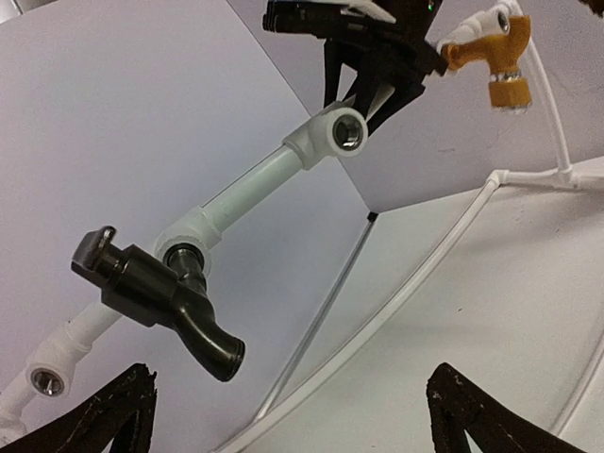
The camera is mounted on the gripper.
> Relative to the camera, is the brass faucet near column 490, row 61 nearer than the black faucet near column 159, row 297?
no
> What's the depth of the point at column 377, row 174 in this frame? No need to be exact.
I'd say 89 centimeters.
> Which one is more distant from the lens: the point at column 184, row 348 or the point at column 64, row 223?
The farther one is the point at column 184, row 348.
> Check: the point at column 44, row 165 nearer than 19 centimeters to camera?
no
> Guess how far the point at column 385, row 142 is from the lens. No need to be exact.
The point at column 385, row 142 sits about 81 centimeters away.
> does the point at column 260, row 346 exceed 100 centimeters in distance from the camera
no
